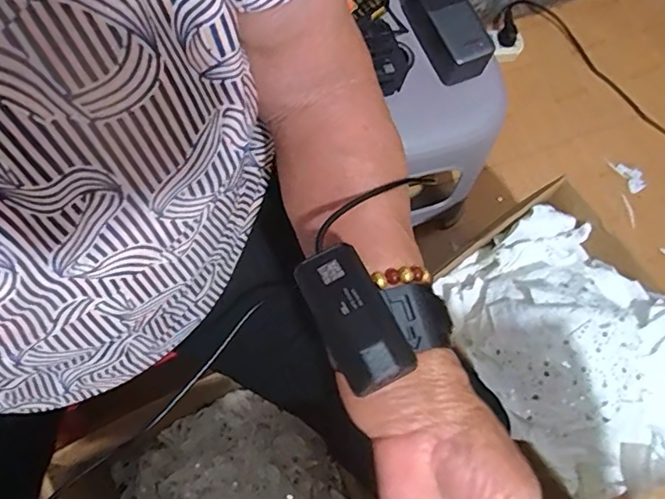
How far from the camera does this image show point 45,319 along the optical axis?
27.0 cm

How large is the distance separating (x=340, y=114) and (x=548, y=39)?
84.8 cm

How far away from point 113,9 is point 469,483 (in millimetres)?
250

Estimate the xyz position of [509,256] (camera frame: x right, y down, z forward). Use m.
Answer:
(0.226, 0.009, 0.691)

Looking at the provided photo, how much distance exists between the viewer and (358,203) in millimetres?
293

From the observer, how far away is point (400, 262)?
288 mm

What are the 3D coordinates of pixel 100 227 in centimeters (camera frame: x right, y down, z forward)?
(-11.1, -1.0, 24.3)

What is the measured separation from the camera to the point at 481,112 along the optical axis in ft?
2.15

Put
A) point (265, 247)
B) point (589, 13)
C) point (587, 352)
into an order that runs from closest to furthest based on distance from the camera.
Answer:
point (265, 247), point (587, 352), point (589, 13)

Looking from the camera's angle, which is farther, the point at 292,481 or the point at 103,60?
the point at 292,481

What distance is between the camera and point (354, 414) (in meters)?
0.28

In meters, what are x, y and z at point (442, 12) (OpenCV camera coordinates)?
(0.121, -0.265, 0.589)

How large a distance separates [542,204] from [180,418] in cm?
52.2

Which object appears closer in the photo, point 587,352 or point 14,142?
point 14,142

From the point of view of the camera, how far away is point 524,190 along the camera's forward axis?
0.93m

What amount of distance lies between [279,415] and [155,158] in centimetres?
45.3

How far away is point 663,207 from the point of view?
0.93 meters

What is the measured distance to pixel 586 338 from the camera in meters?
0.59

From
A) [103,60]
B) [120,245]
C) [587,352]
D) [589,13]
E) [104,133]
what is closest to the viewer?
[103,60]

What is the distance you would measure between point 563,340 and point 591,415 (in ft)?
0.29

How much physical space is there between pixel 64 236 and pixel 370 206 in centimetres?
15.7

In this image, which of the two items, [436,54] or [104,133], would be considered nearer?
[104,133]

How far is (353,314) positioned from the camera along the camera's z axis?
241mm
